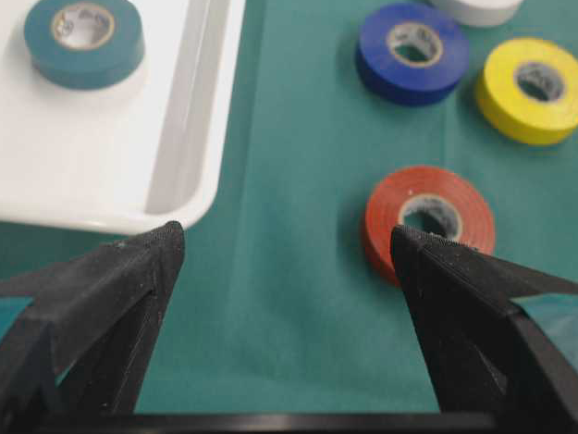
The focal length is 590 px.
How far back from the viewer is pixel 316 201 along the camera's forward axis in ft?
1.144

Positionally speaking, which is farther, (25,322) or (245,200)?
(245,200)

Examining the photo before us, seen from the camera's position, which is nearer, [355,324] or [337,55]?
[355,324]

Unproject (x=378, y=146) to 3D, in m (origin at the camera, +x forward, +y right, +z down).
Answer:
(0.371, 0.056, -0.044)

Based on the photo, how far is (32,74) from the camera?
0.359m

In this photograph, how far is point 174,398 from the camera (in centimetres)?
29.2

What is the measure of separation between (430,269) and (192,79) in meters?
0.275

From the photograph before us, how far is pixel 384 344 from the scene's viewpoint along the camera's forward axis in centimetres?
31.7

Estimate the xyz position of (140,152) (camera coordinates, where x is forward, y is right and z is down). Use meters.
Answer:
(0.347, -0.088, -0.038)

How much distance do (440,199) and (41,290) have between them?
0.270 meters

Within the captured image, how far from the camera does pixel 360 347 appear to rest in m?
0.314

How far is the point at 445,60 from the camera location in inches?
15.08

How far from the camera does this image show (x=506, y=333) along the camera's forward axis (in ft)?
0.328

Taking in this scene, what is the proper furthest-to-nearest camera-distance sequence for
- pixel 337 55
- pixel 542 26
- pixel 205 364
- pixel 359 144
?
pixel 542 26, pixel 337 55, pixel 359 144, pixel 205 364

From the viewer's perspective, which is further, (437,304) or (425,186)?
(425,186)

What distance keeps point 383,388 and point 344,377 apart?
0.021m

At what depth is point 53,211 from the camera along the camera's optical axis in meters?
0.282

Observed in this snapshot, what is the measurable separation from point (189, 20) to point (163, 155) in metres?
0.106

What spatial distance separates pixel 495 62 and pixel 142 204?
0.245 metres

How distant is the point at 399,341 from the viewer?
1.045 ft

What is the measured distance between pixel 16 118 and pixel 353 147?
20.4 cm

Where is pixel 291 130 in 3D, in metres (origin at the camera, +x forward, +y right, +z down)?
(0.368, 0.002, -0.054)

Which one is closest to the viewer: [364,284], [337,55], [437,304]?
[437,304]
